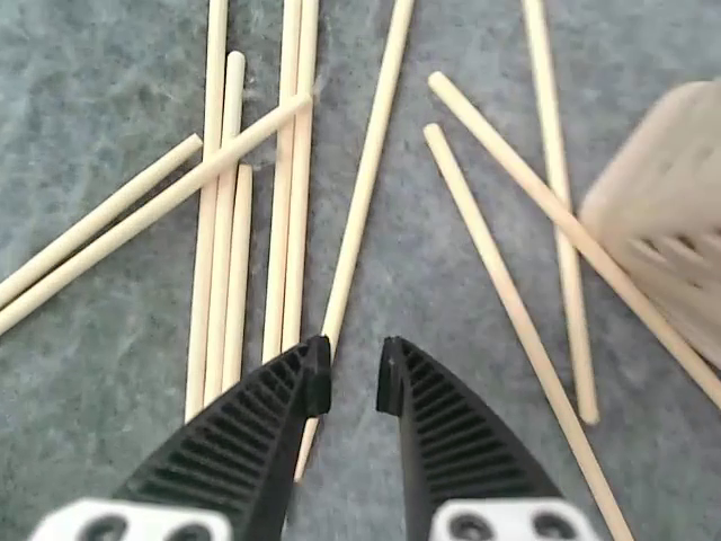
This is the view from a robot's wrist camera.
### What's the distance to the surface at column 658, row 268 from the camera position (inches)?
5.5in

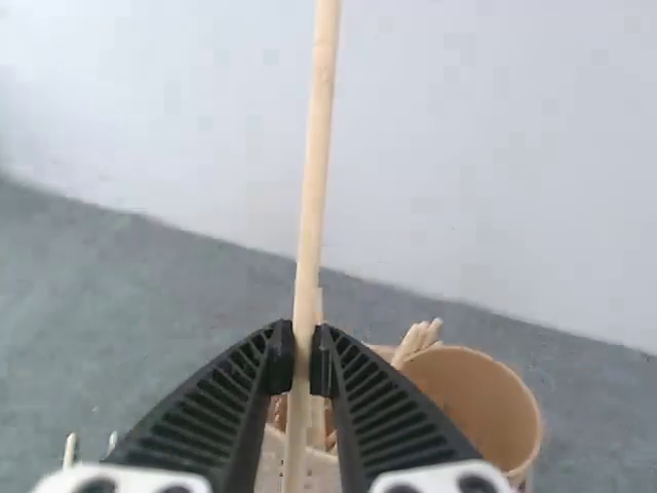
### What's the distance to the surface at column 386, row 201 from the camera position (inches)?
20.4in

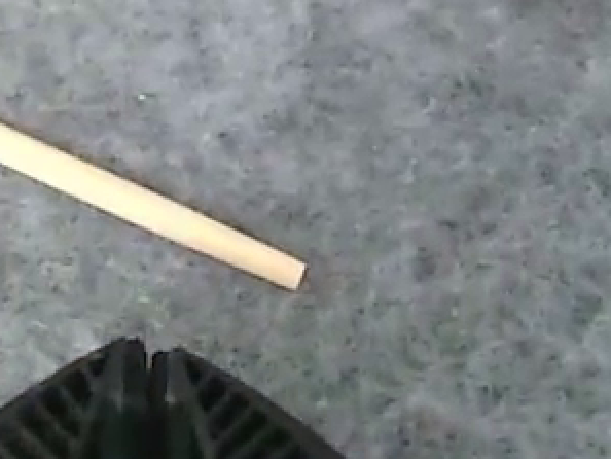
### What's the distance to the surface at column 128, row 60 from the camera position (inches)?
5.7in

